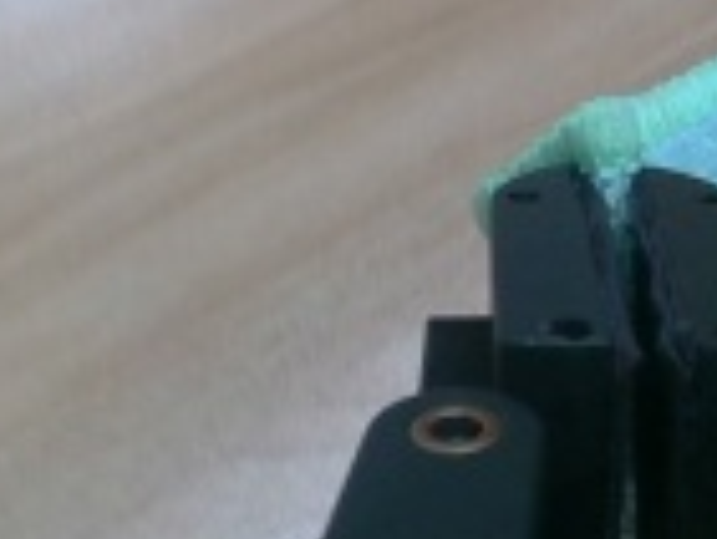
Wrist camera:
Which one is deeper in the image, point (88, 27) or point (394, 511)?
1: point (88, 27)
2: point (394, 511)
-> 1
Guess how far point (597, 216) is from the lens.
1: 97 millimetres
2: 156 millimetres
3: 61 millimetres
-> 1
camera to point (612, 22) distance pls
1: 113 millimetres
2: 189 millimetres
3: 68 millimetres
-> 2
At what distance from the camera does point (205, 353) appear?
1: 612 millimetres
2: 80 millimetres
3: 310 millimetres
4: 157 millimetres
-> 4
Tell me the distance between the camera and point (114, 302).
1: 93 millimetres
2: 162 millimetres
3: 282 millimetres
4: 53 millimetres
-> 2
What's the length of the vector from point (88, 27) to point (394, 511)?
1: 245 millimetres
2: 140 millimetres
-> 2
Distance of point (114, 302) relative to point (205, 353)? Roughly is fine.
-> 15 millimetres
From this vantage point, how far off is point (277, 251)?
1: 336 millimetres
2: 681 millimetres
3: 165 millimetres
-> 3
